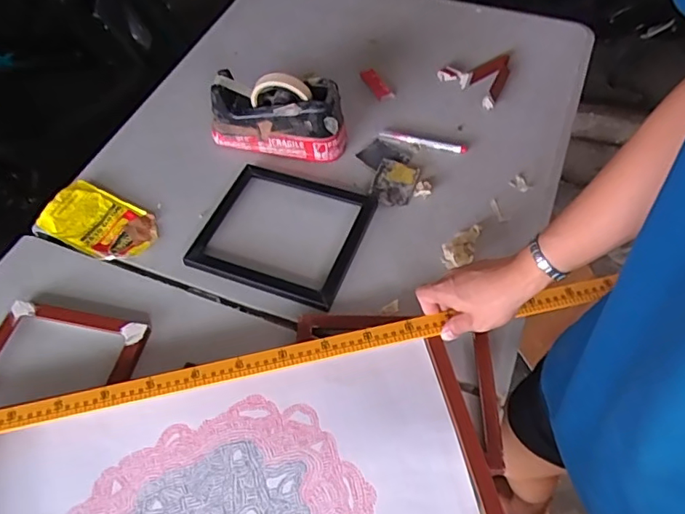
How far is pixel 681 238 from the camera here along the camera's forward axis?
33.2 centimetres

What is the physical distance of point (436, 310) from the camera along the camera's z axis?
2.053 ft

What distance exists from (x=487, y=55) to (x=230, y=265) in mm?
599

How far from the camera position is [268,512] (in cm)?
54.1

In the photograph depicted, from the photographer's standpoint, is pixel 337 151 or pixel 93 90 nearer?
pixel 337 151

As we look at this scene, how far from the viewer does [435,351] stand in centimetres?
61.7

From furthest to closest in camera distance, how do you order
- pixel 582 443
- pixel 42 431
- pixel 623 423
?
pixel 42 431 → pixel 582 443 → pixel 623 423

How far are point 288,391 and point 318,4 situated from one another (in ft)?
2.506

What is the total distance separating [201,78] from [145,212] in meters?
0.325

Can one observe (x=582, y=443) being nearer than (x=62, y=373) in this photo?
Yes

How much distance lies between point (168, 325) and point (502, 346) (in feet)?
1.374

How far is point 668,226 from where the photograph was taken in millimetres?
347

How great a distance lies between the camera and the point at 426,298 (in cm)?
60.6

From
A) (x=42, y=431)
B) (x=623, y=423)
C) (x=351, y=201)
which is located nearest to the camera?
(x=623, y=423)

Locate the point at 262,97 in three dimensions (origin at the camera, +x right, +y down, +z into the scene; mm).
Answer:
(-117, -234, 788)

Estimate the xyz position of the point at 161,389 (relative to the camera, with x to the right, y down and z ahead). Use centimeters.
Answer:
(-20.1, 14.7, 59.4)

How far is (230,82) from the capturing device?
78.4 cm

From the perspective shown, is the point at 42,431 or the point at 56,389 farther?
the point at 56,389

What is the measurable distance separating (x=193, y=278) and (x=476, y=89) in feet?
1.846

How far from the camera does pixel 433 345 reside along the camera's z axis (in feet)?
2.027

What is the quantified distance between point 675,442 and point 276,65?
901 mm

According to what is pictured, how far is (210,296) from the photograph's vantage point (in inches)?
27.83

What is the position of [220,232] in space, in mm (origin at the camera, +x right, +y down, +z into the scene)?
(-170, -34, 746)
